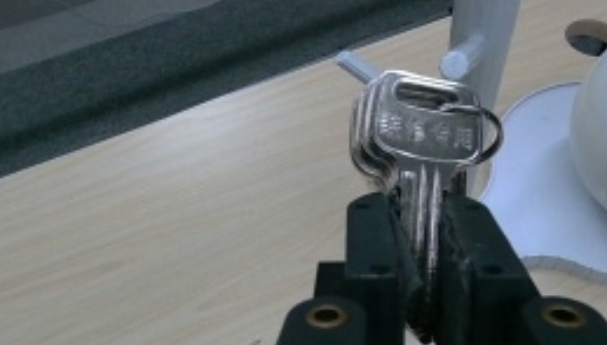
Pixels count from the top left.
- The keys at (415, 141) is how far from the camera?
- Estimated at 12.3 centimeters.
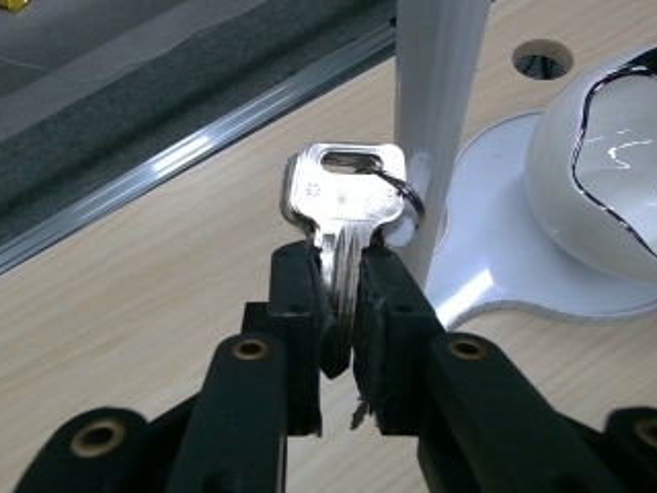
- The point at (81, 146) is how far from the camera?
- Estimated at 131.4 centimeters.
